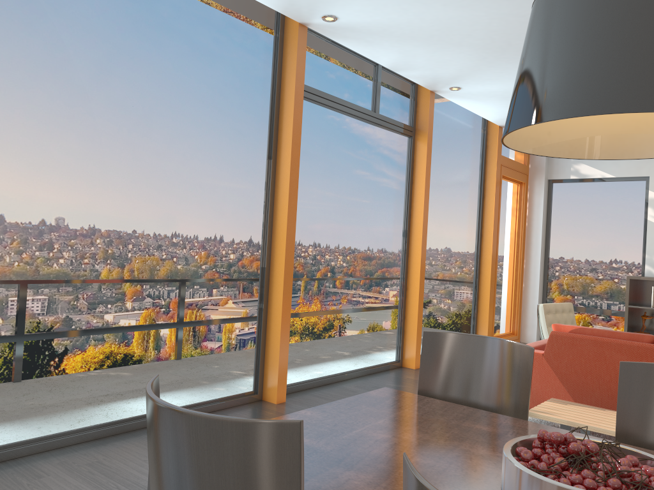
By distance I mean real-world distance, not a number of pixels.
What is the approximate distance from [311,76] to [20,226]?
2.85m

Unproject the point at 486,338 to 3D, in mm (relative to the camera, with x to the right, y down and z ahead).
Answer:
(671, 413, 2377)

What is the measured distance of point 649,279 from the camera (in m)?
7.32

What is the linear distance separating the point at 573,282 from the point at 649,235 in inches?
49.0

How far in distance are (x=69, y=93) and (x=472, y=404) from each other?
2872 millimetres

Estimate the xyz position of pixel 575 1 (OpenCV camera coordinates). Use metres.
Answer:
(0.55, -0.53, 1.25)

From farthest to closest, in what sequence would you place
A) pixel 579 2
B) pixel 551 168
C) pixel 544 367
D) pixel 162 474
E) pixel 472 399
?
pixel 551 168 > pixel 544 367 > pixel 472 399 > pixel 579 2 > pixel 162 474

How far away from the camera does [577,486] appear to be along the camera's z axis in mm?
1259

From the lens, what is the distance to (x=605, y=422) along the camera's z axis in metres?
3.37

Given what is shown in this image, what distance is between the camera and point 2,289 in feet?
10.4

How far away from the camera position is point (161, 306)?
13.0 ft

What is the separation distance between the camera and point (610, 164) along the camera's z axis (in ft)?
27.2

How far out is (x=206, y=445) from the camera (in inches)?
42.7

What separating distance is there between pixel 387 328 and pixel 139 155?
347cm

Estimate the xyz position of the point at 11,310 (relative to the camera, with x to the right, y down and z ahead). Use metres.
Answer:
(-1.78, 0.40, 3.21)

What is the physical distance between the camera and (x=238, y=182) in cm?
448

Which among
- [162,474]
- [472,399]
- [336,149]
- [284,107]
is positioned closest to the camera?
[162,474]

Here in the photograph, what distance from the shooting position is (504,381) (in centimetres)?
227

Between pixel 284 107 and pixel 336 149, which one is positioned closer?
pixel 284 107

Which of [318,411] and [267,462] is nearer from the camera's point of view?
[267,462]

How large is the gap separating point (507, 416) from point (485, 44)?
12.3 feet

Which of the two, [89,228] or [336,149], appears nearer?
[89,228]

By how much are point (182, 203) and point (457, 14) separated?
2.53 meters
